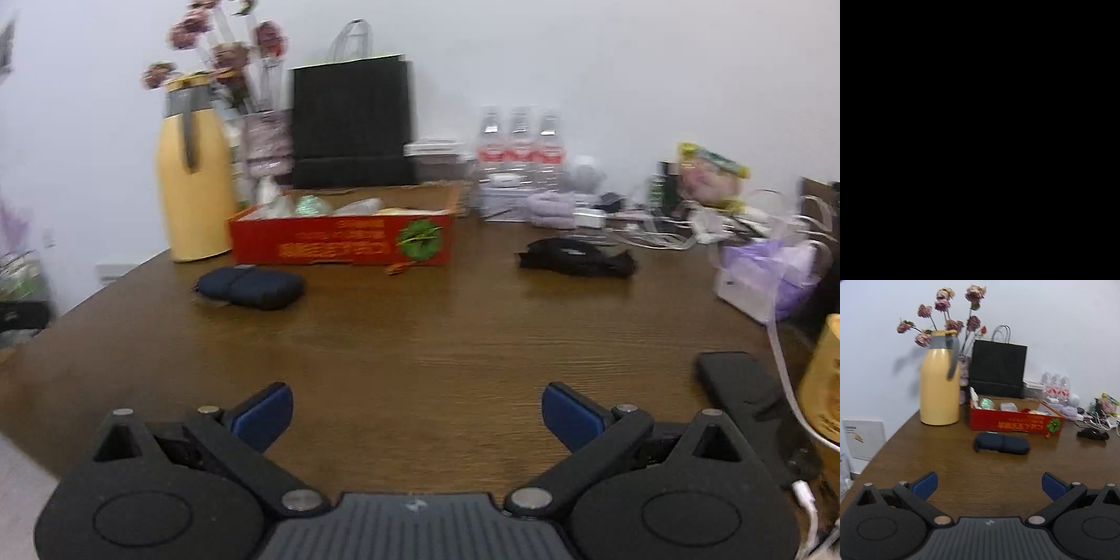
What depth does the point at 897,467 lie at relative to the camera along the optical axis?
0.29m

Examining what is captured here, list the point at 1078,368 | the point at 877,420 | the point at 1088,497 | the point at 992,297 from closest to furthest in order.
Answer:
the point at 1088,497 < the point at 992,297 < the point at 1078,368 < the point at 877,420

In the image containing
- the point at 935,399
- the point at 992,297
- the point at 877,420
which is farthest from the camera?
the point at 877,420

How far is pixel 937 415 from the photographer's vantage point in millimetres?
500

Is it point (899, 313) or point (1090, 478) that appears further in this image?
point (899, 313)

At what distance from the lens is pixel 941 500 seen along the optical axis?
9.00 inches

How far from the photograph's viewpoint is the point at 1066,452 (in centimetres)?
40.7

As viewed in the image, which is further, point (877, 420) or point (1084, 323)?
point (877, 420)

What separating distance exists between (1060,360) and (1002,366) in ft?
1.23

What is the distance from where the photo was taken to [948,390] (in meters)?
0.49

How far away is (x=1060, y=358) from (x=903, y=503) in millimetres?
954

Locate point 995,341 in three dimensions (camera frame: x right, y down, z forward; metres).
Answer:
(0.077, -0.410, 0.760)

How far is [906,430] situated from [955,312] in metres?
0.65

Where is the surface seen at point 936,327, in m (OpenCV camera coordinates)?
(-0.232, -0.490, 0.725)

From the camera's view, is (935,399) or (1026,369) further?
(1026,369)

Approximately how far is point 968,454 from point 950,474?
83 millimetres

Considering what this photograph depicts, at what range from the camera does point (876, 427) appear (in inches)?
35.53

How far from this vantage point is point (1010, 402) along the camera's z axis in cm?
69.9

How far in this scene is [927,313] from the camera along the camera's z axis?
552 mm

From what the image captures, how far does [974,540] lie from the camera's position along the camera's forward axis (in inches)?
1.75

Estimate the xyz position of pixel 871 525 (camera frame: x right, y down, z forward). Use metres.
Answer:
(-0.047, 0.042, 0.044)

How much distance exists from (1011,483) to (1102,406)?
0.95m

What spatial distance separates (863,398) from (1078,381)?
1361mm
